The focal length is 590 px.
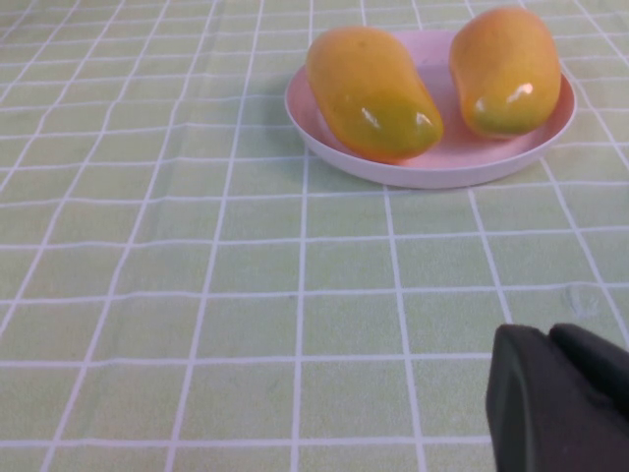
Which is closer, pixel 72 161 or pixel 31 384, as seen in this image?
pixel 31 384

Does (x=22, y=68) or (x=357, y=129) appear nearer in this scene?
(x=357, y=129)

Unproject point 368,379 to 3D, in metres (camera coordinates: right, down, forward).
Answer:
(0.025, 0.058, 0.254)

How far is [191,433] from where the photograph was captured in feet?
0.791

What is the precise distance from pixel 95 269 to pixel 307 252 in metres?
0.113

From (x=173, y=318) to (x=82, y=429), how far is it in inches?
2.53

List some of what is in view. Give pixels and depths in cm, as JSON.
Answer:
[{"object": "pink plate", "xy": [432, 170], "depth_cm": 33.2}]

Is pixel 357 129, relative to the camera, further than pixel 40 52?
No

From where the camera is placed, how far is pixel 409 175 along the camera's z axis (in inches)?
13.29

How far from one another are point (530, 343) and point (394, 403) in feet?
0.495

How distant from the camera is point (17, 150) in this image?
0.415 m

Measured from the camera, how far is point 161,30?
1.846 ft

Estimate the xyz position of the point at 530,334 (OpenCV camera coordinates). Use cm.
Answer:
(3.9, 1.6, 10.6)

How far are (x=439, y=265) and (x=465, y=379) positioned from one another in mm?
68

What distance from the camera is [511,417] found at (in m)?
0.079

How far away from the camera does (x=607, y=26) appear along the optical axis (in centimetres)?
49.8

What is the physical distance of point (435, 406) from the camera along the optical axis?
9.54 inches

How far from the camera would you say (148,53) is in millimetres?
525
